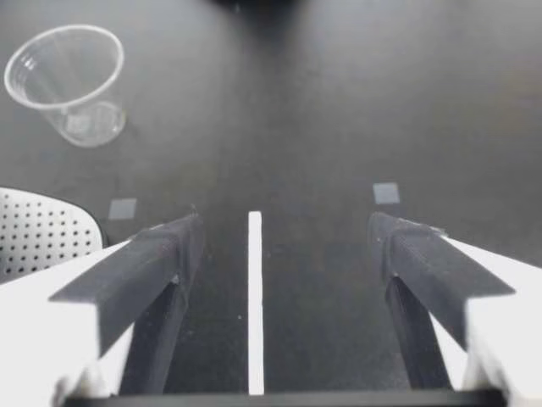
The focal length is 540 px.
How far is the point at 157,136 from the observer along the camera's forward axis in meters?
0.48

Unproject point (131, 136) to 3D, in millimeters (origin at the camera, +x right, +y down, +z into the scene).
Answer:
(-139, -58, 483)

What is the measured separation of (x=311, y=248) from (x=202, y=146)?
138mm

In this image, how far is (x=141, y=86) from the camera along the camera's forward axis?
1.697ft

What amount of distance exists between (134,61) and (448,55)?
0.31 m

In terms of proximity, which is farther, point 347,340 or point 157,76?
point 157,76

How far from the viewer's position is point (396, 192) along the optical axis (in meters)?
0.44

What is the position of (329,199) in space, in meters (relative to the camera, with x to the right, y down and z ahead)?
(0.033, -0.001, 0.438)

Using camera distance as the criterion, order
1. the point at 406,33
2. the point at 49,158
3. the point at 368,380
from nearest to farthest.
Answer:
the point at 368,380
the point at 49,158
the point at 406,33

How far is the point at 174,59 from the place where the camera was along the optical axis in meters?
0.54

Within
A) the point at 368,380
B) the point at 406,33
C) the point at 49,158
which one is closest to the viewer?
the point at 368,380

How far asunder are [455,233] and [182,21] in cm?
35.4

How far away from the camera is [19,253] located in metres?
0.39

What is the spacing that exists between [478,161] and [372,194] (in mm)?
97

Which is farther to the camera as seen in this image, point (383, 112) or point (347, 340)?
point (383, 112)

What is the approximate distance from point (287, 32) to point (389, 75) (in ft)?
0.38

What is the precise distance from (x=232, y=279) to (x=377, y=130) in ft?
0.61

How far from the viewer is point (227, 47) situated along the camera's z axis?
1.781ft

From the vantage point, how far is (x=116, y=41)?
45.4 cm

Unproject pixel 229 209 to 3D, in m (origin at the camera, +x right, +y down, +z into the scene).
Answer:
(-0.047, 0.007, 0.436)

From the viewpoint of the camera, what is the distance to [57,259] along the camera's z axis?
38.7 centimetres

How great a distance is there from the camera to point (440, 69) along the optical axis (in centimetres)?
51.4
